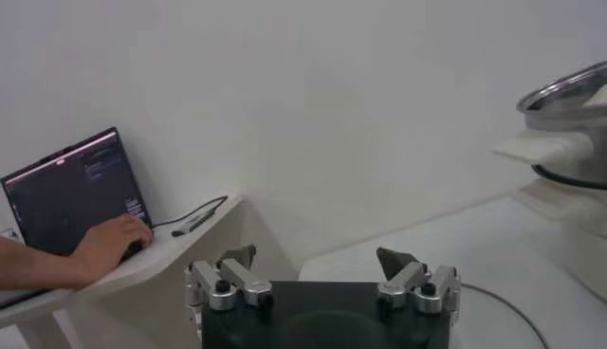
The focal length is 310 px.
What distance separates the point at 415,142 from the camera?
63.9 centimetres

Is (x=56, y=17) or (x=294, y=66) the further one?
(x=56, y=17)

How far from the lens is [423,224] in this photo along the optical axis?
0.658 metres

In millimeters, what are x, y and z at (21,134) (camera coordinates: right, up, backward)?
(-716, 105, -779)

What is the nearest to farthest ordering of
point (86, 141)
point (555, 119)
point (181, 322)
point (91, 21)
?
point (555, 119), point (91, 21), point (86, 141), point (181, 322)

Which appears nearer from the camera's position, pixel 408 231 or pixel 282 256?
pixel 408 231

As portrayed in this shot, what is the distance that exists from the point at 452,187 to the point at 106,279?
24.98 inches

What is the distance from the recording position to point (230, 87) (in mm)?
670

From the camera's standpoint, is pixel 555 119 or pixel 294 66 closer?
pixel 555 119

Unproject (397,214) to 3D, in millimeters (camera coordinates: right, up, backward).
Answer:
(202, -85, -679)

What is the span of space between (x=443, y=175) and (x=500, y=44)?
0.876ft

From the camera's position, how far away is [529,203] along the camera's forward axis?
32.5cm

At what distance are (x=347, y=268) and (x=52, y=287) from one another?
46.7cm

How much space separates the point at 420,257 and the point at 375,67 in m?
0.371

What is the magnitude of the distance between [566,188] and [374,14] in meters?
0.454

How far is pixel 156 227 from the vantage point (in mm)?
685

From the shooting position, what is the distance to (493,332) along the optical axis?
13.90 inches

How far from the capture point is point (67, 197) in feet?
2.474

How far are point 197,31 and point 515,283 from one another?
28.15 inches

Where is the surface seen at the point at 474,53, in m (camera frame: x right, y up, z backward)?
(0.322, 0.232, -0.587)

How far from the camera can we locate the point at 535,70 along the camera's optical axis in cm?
57.8

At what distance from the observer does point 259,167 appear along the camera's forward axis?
702 mm

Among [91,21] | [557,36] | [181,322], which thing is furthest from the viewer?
[181,322]
